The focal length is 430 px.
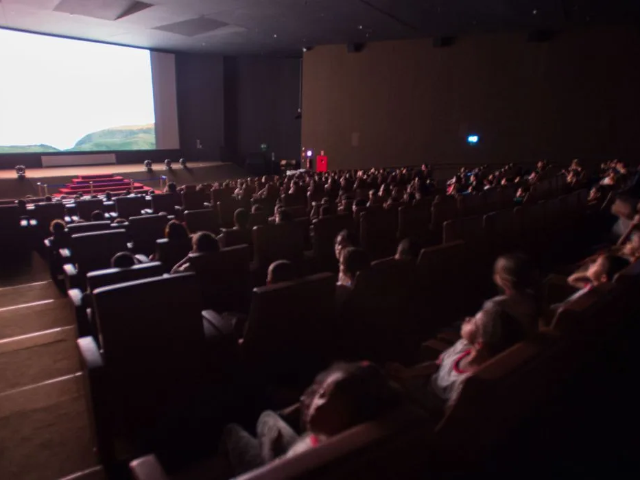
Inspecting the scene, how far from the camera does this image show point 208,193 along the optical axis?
682 centimetres

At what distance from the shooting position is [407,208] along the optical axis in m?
4.04

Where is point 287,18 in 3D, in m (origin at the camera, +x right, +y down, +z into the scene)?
(-0.75, -4.98, 9.70)

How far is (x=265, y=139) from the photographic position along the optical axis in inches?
689

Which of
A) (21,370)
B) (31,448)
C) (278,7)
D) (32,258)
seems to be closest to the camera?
(31,448)

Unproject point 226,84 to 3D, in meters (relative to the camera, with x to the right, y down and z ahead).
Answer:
(-3.59, -5.92, 16.41)

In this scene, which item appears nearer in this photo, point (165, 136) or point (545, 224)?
point (545, 224)

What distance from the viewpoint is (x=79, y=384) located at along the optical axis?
8.07 ft

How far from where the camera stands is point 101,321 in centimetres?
164

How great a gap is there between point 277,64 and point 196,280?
669 inches

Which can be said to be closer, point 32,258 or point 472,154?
point 32,258

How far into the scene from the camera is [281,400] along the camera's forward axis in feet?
6.25

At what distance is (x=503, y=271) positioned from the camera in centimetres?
184

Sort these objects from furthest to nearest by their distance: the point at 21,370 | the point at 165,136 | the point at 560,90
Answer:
the point at 165,136, the point at 560,90, the point at 21,370

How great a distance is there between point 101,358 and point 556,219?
397 centimetres

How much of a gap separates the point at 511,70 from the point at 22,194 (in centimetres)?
1258

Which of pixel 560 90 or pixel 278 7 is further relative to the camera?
pixel 560 90

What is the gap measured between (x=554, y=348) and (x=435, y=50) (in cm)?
1225

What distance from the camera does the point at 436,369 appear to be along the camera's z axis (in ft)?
6.24

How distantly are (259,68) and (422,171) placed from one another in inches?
417

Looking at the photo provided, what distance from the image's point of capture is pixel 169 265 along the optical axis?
3.32m

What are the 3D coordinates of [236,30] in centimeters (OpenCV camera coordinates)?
(-217, -543, 1116)

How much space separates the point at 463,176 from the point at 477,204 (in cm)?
375
